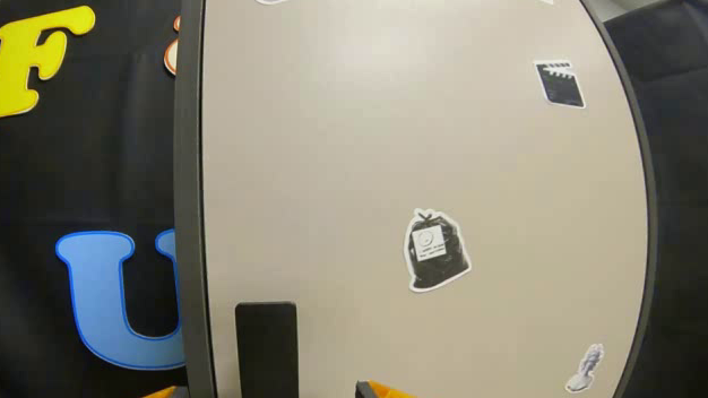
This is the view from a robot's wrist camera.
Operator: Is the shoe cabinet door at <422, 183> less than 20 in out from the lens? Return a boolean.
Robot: true
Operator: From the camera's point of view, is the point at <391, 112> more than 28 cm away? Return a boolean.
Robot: false
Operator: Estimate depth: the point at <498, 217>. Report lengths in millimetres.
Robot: 219
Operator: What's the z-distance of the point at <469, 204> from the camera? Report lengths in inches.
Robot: 8.5
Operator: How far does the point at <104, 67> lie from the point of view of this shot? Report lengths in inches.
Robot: 21.7
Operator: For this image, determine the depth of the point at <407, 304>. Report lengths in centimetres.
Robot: 20.3
